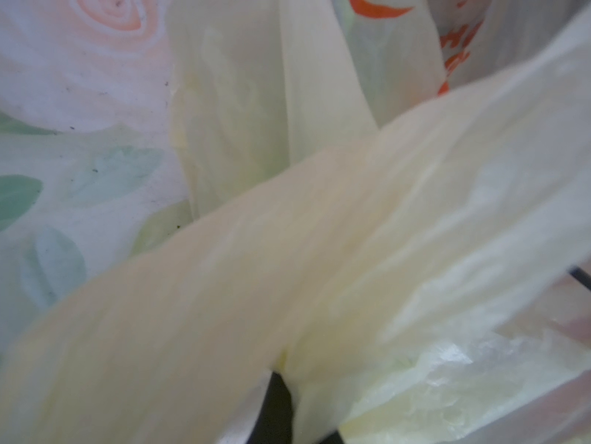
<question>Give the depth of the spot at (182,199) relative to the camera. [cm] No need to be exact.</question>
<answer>13</answer>
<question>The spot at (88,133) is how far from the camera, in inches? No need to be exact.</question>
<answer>4</answer>
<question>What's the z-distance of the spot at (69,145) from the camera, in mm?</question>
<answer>107</answer>
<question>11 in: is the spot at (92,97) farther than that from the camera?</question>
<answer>no</answer>
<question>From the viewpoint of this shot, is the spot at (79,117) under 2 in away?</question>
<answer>no</answer>
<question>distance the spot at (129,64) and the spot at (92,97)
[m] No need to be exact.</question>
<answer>0.02</answer>
